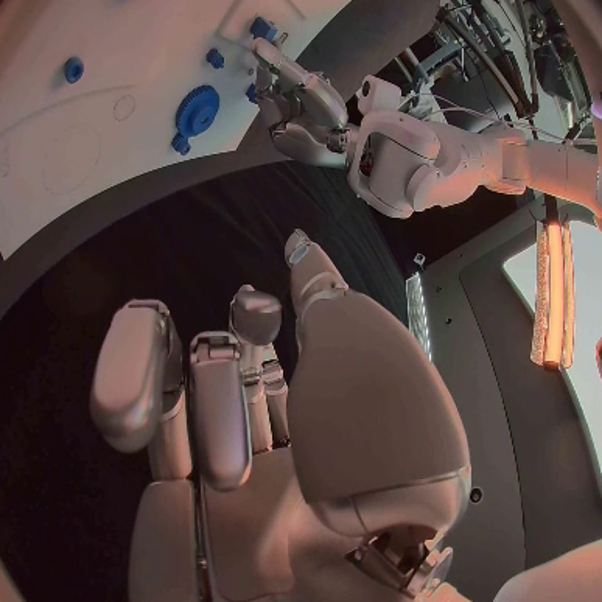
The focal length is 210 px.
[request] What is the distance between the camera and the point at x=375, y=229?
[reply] 2.62 m
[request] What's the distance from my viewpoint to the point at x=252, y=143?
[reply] 0.42 m
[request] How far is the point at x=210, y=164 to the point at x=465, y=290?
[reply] 2.47 m
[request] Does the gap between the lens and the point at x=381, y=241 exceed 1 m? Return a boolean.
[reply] true
